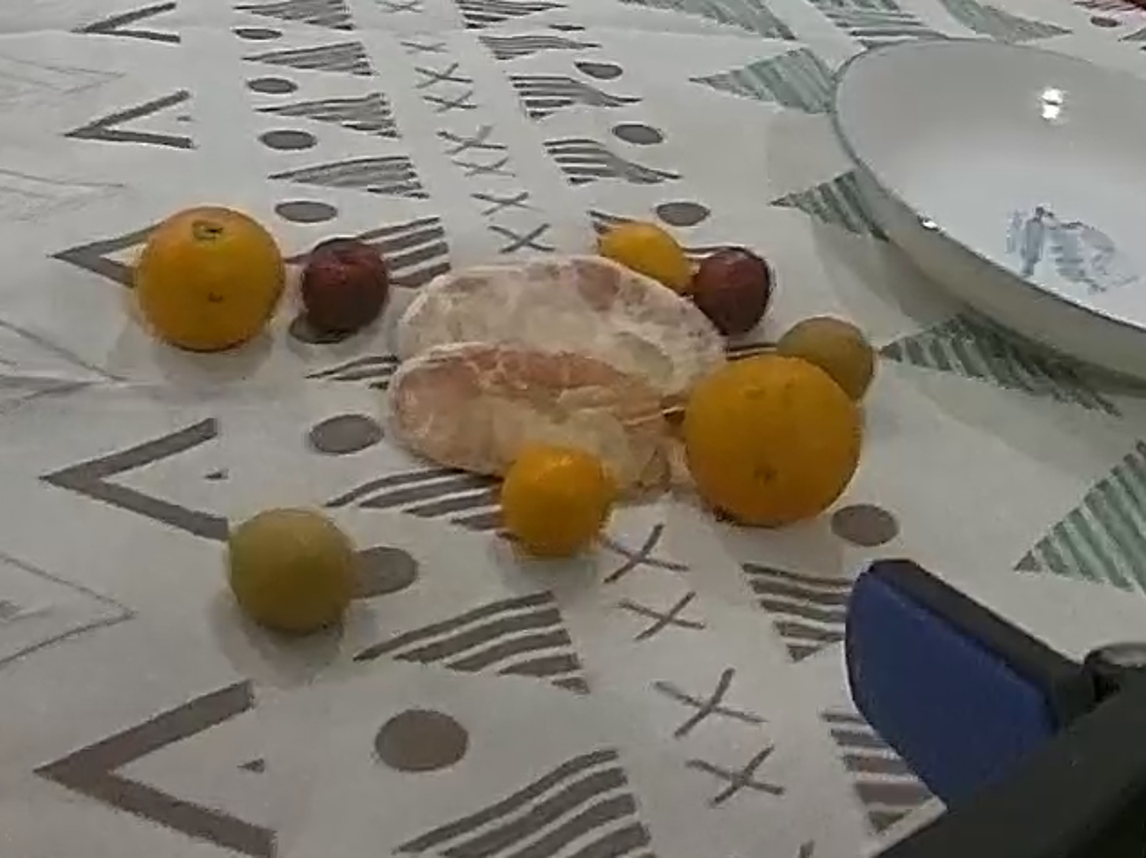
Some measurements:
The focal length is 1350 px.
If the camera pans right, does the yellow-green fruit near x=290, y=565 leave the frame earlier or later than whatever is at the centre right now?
Earlier.

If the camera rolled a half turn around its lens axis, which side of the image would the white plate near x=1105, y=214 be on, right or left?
Left.

